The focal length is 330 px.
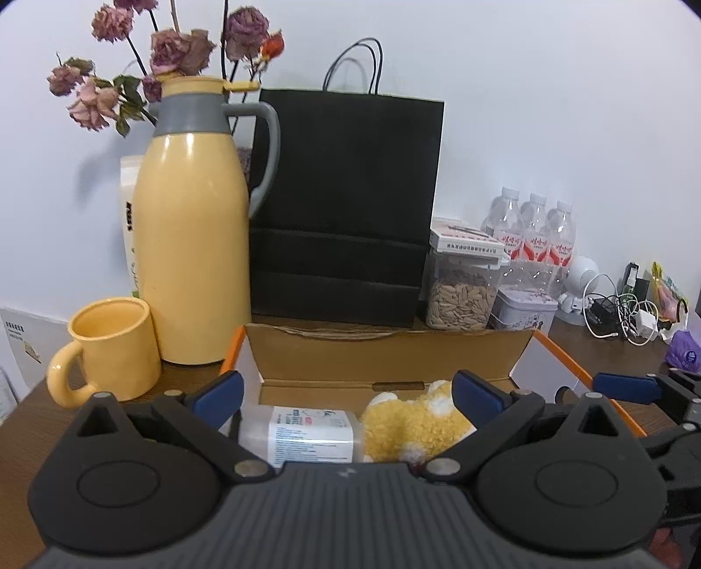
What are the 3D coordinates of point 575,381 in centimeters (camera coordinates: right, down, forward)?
(22.6, 8.9, 25.8)

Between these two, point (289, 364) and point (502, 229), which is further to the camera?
point (502, 229)

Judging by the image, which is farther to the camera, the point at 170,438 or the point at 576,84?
the point at 576,84

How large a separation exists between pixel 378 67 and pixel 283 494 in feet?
1.842

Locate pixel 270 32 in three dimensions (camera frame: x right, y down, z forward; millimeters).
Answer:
(-131, -439, 411)

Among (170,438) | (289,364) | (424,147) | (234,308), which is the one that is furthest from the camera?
(424,147)

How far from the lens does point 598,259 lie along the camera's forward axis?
1.846 ft

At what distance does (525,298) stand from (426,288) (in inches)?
6.39

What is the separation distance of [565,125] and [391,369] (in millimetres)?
560

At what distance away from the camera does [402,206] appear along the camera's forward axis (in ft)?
1.377

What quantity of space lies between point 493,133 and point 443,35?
19.7cm

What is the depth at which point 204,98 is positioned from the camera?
263 mm

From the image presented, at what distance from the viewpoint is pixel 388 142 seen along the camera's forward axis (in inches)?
15.42

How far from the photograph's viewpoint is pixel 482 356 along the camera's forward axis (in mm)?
339

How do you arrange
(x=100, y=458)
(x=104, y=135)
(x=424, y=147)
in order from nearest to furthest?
(x=100, y=458) < (x=424, y=147) < (x=104, y=135)

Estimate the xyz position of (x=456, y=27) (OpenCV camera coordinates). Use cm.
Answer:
(18.7, -45.9, 40.5)

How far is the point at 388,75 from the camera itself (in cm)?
44.8

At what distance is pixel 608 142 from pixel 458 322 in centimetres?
52.1

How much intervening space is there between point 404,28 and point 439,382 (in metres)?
0.541

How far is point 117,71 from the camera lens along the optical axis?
41.0 centimetres

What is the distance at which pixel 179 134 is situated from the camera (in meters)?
0.266

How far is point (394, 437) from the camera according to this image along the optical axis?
0.206 meters

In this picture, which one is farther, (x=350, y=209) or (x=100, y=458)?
(x=350, y=209)
